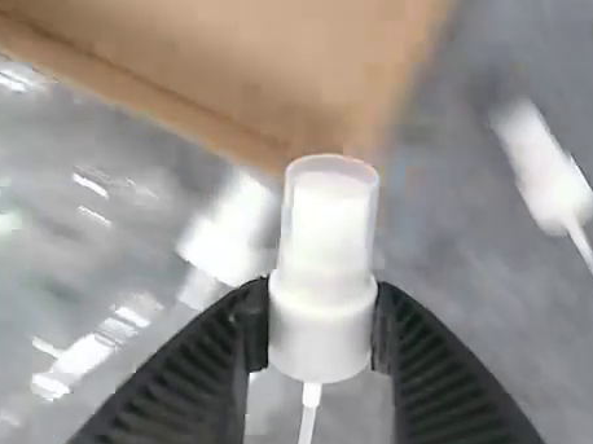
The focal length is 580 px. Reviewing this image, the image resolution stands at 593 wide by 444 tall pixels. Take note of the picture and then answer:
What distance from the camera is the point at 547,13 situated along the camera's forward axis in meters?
0.203

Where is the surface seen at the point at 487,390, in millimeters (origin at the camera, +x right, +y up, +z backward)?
(32, -29, -97)

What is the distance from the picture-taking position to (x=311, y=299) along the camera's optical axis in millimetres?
121

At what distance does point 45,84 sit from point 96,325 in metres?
0.093

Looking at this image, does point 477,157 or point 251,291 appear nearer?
point 251,291

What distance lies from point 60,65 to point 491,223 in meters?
0.163

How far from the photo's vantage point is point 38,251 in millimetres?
232

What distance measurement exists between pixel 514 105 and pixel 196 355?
6.25 inches

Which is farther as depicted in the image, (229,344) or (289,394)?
(289,394)

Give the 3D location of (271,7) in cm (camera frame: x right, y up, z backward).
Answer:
(-0.9, 7.6, -20.6)

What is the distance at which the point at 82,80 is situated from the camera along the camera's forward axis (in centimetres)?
19.2

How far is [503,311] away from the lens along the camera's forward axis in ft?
0.772

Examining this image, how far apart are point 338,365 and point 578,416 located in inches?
6.95

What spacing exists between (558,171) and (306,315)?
5.72 inches

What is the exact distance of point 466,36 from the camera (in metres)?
0.206

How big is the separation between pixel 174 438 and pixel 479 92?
169mm

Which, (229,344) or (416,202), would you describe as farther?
(416,202)

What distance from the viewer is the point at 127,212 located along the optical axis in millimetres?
226

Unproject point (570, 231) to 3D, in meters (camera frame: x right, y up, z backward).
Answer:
(0.110, -0.004, -0.225)

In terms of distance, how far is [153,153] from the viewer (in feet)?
0.721

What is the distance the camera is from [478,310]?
0.771 feet
